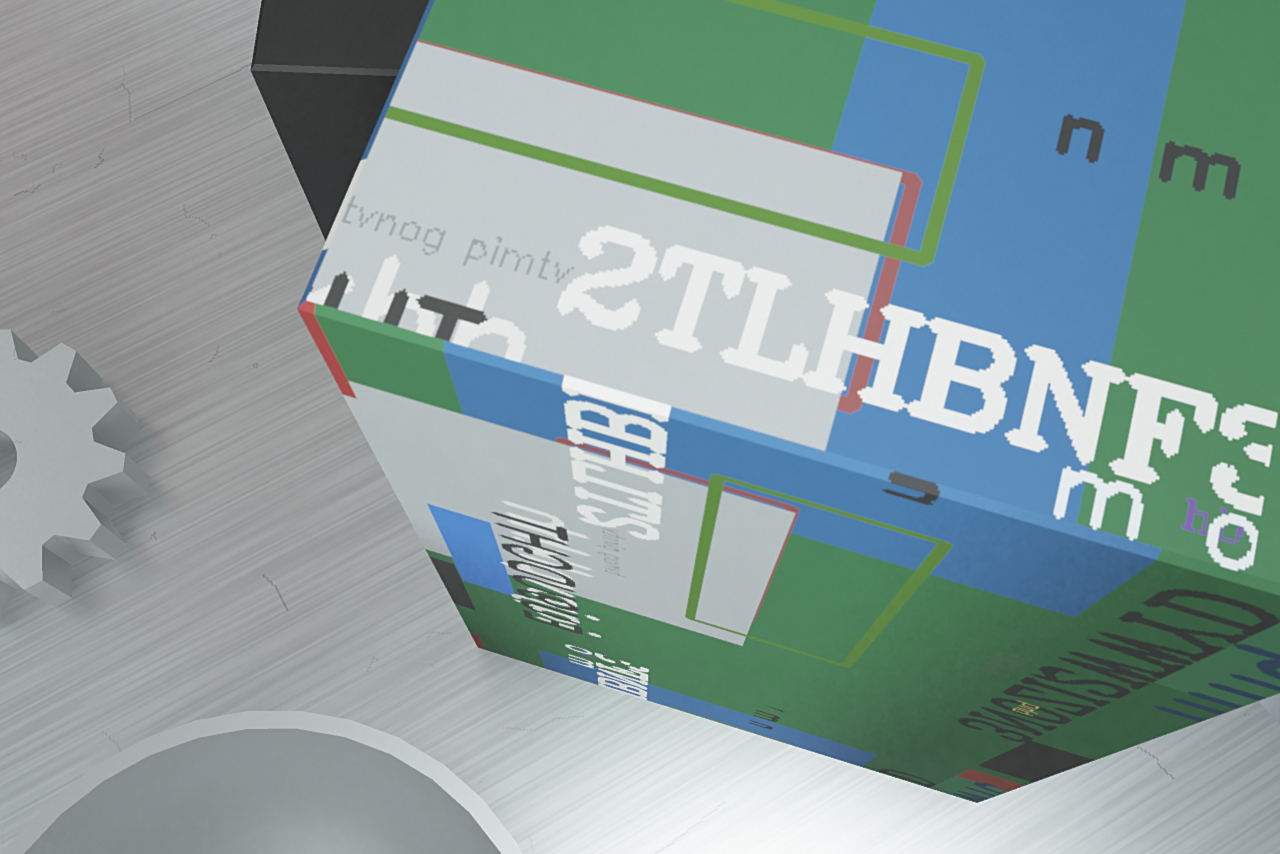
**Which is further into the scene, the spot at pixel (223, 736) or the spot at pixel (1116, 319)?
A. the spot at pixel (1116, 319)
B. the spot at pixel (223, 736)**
B.

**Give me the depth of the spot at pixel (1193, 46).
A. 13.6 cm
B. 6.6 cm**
A.

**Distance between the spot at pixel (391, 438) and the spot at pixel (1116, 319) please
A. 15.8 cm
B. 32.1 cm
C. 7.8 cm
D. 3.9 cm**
C.

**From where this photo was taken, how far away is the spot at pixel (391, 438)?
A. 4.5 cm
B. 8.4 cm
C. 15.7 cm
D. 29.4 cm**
C.

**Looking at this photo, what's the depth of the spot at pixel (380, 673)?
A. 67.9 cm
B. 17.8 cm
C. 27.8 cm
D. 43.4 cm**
C.

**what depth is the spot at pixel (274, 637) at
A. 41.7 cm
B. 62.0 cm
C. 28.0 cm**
C.

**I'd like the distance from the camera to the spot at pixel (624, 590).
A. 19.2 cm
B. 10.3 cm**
A.

